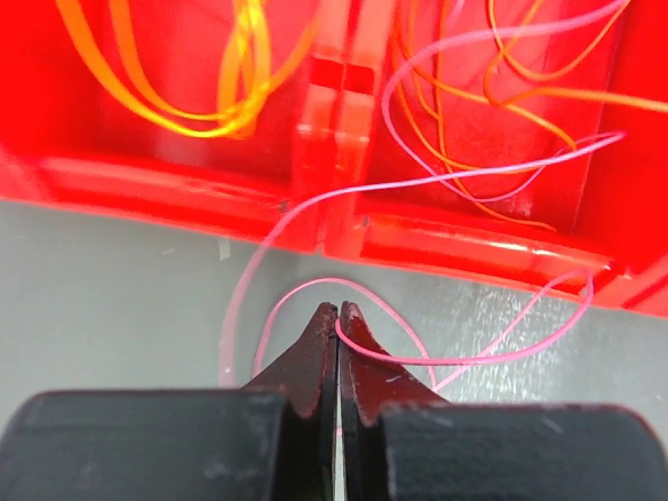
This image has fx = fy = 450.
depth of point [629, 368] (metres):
0.209
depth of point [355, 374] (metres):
0.086
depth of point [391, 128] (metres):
0.193
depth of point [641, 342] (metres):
0.207
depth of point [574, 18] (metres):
0.187
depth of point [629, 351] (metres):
0.208
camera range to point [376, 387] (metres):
0.079
